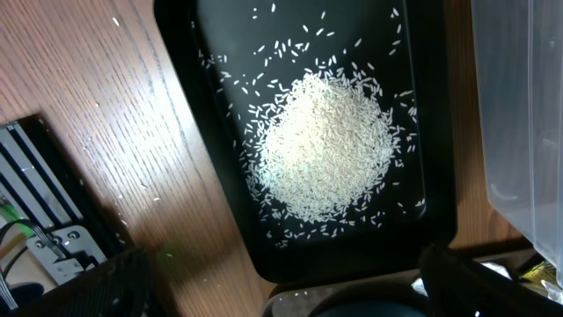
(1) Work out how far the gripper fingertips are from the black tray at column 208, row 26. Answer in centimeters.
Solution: 20 cm.
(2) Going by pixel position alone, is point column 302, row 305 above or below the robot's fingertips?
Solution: Below.
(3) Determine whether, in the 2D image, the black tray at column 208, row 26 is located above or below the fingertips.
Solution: Above.
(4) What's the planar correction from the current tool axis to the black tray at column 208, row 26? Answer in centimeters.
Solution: 6 cm to the left and 7 cm up.
